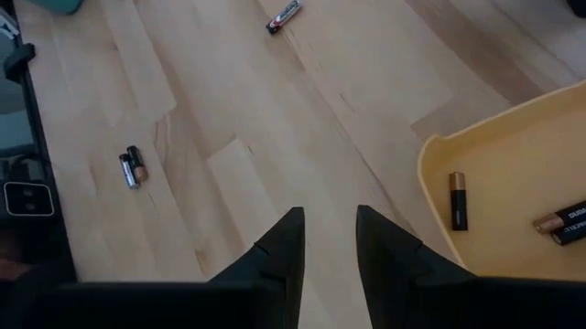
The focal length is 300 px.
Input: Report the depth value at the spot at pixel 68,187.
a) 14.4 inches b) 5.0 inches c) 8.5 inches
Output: a)
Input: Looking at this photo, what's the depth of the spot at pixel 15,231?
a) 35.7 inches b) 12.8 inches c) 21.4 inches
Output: b)
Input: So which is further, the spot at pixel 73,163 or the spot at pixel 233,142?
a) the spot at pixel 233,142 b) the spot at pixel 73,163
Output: b)
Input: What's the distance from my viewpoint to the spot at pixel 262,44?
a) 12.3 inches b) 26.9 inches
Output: a)
